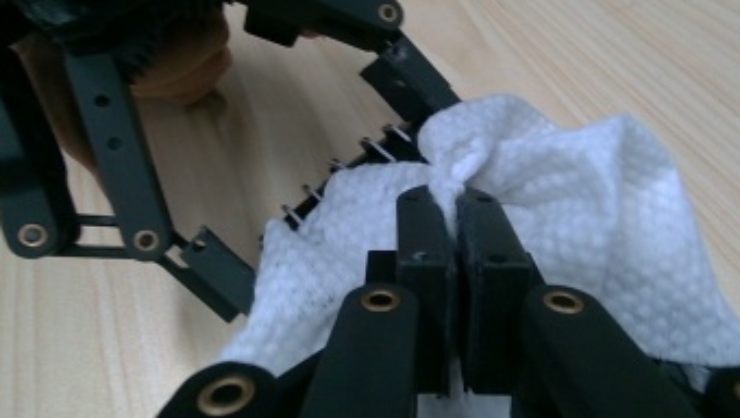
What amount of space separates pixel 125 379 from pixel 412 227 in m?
0.111

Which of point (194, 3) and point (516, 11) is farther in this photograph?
point (516, 11)

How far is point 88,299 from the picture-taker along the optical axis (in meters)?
0.160

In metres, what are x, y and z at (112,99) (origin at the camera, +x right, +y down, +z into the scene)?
(-0.059, -0.025, 0.109)

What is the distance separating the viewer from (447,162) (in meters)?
0.097

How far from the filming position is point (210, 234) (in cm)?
11.9

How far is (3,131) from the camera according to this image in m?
0.104

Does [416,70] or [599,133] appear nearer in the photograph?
[599,133]

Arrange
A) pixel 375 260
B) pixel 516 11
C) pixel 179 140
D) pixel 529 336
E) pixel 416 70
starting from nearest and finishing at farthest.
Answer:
pixel 529 336
pixel 375 260
pixel 416 70
pixel 179 140
pixel 516 11

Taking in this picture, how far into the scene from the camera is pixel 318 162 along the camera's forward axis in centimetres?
18.2

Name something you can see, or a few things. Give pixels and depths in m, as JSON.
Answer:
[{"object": "white wipe", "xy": [588, 223], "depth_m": 0.091}]

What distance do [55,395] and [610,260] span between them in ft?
0.507

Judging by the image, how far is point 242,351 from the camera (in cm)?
9.1

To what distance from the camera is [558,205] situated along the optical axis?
0.312 feet

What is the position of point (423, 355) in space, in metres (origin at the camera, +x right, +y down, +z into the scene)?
(0.009, 0.023, 0.076)

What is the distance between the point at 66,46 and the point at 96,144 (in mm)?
23

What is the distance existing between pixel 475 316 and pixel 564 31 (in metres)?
0.183

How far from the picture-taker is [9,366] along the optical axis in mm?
150
